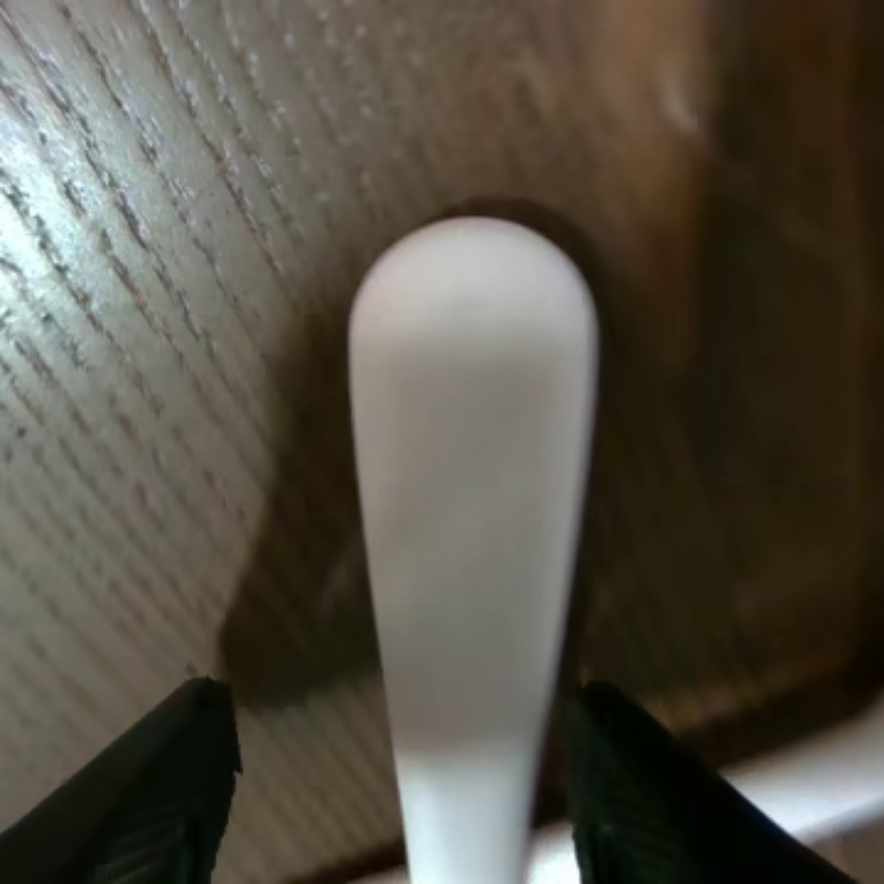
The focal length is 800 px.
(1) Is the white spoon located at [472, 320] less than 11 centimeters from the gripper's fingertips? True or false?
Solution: True.
